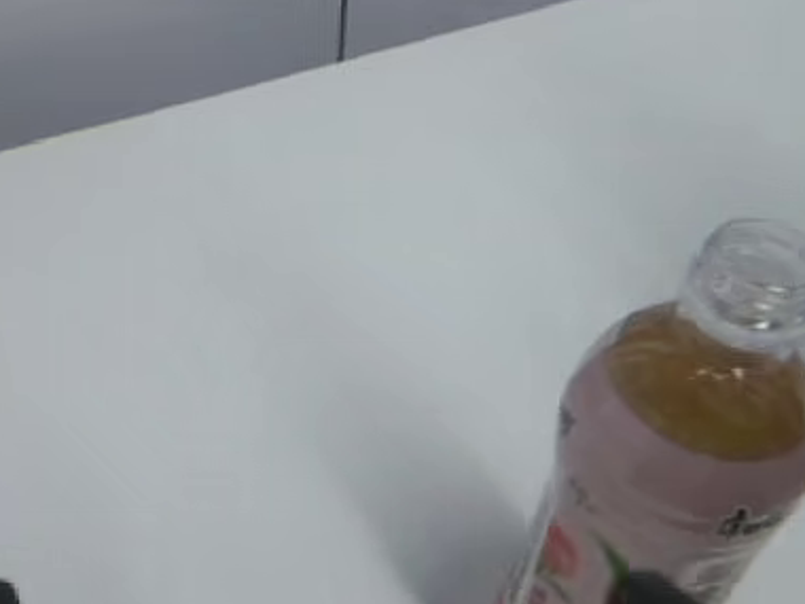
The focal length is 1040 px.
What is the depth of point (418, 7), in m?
0.747
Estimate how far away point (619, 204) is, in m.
0.561
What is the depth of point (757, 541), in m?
0.256
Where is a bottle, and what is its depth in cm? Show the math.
Pixel: (687, 412)
Endpoints: (561, 404), (752, 555)
Apparent size = √((752 - 561)² + (555 - 404)²) = 243 px
Actual size ≈ 5.8 cm
Depth = focal length · actual size / apparent size = 1040 · 5.8 / 243 = 24.8 cm
